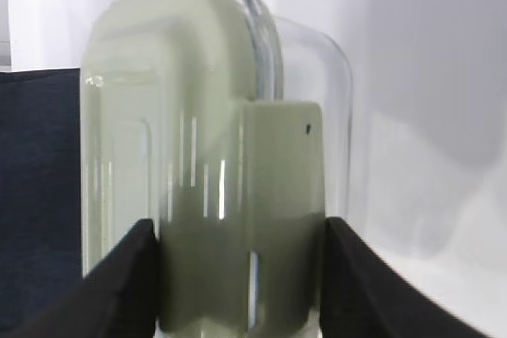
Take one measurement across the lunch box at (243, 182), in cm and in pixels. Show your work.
Real size ≈ 10.9 cm
Edge pixels: (83, 182), (347, 182)
Size in the image = 347 - 83 = 264 px
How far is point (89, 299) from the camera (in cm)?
8.1
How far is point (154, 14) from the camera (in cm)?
12.0
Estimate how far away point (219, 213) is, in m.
0.100
